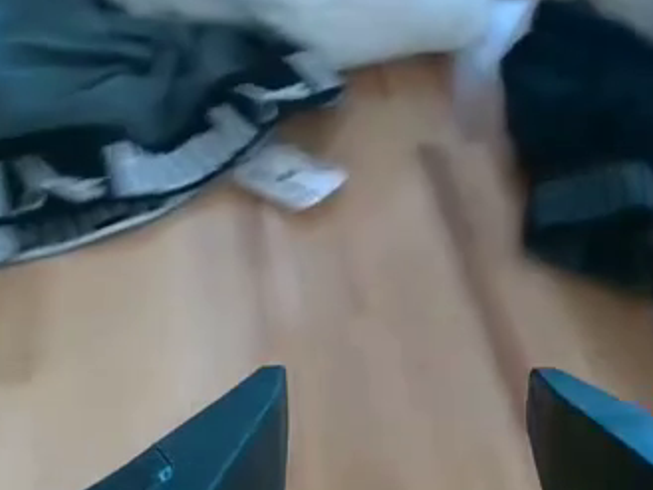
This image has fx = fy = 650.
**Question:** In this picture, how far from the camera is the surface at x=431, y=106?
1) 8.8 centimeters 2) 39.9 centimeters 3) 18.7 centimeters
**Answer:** 2

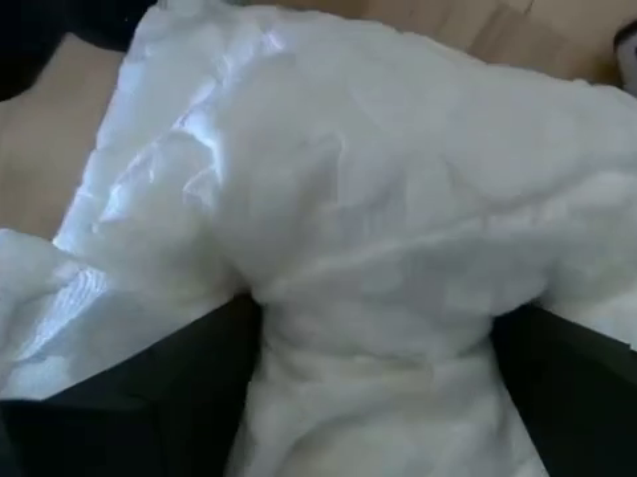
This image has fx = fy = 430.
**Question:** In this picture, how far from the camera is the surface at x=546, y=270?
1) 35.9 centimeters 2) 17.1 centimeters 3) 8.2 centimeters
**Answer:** 3

